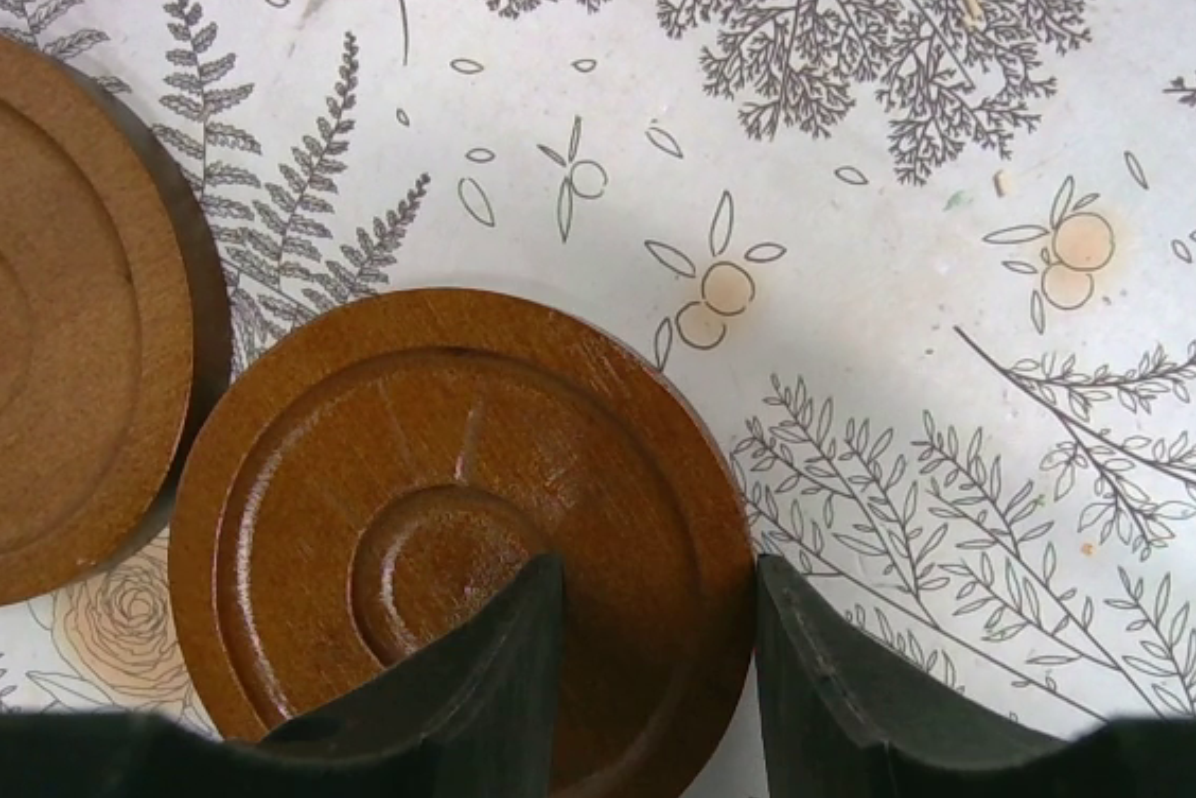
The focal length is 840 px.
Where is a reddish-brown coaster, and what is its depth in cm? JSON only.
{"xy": [425, 440], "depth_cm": 14.8}
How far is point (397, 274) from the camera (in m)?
0.154
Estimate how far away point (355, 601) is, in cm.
15.5
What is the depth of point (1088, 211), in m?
0.140
